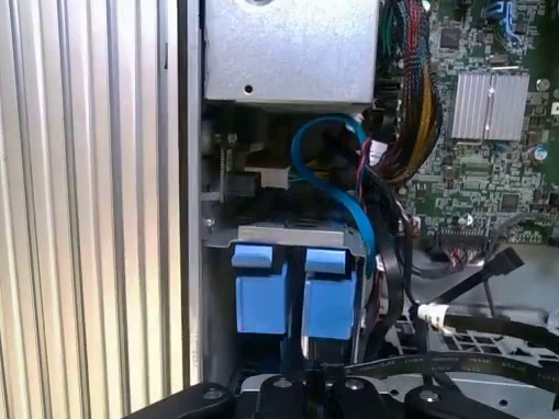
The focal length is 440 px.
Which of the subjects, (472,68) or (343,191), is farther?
(472,68)

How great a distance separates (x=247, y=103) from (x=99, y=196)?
0.752 feet

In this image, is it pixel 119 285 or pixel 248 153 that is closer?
pixel 248 153

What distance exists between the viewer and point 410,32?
21.7cm

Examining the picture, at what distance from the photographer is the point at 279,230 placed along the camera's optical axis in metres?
0.18

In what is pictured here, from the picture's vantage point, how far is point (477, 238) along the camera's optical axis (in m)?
0.30

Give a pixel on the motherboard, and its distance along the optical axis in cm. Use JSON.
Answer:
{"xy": [514, 99], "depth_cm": 27.4}

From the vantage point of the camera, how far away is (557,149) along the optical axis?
28.7 cm

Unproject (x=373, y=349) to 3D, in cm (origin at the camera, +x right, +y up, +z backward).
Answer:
(5.4, -7.9, -24.4)

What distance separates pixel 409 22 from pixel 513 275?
0.21 meters

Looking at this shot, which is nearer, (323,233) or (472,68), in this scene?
(323,233)

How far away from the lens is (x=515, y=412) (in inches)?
9.50

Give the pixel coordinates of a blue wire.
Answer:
[347, 201]

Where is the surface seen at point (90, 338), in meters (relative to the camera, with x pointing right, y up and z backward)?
(-0.166, -0.114, -0.375)

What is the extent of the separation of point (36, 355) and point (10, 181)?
0.16 m

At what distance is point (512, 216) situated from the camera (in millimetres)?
299

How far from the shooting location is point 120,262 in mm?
360

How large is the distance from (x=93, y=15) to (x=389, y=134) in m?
0.24

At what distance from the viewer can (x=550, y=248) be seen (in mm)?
312
